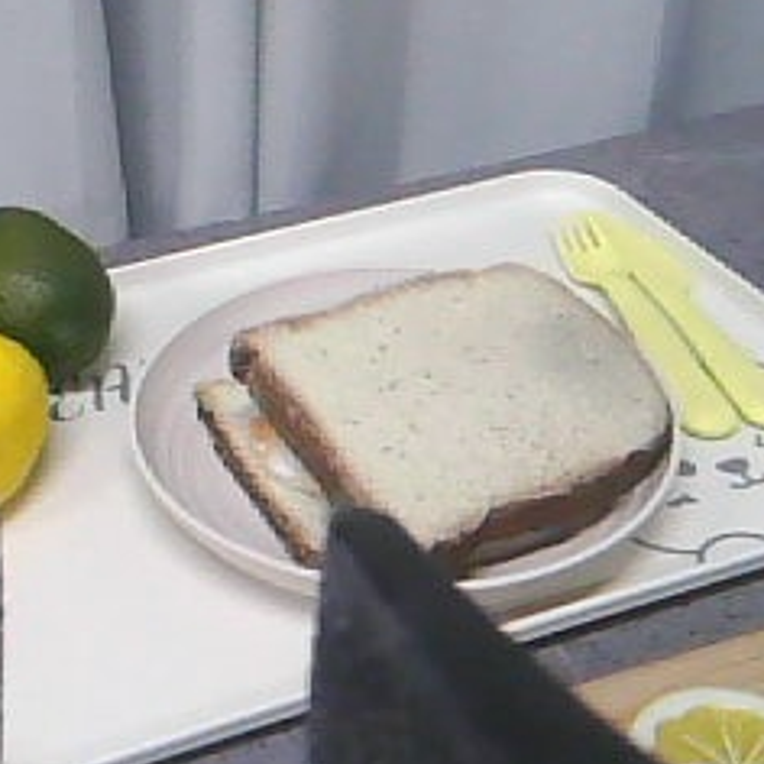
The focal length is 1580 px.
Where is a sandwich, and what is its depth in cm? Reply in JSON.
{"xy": [480, 409], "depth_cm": 54.5}
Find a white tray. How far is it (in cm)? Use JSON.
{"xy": [150, 652], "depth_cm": 51.8}
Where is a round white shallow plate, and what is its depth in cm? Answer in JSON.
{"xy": [192, 483], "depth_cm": 58.9}
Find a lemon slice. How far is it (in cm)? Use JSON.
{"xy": [746, 749], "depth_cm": 44.7}
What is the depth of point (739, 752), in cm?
44.6
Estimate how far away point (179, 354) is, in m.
0.627
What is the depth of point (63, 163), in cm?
72.7
